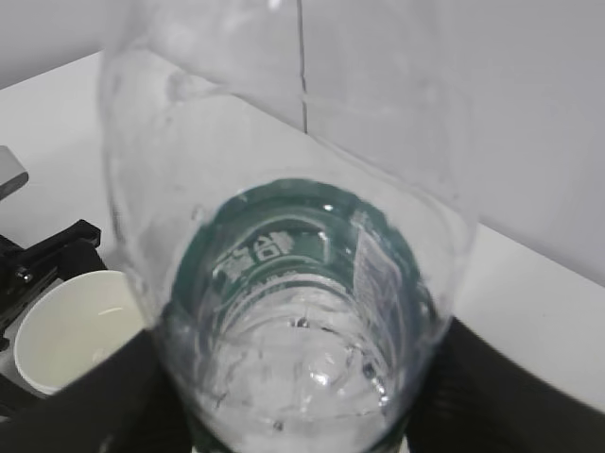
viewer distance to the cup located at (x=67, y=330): 0.28 m
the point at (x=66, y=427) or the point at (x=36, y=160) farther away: the point at (x=36, y=160)
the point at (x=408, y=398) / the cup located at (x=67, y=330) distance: 0.24 m
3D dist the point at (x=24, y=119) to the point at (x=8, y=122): 0.02 m
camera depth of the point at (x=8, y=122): 0.61 m
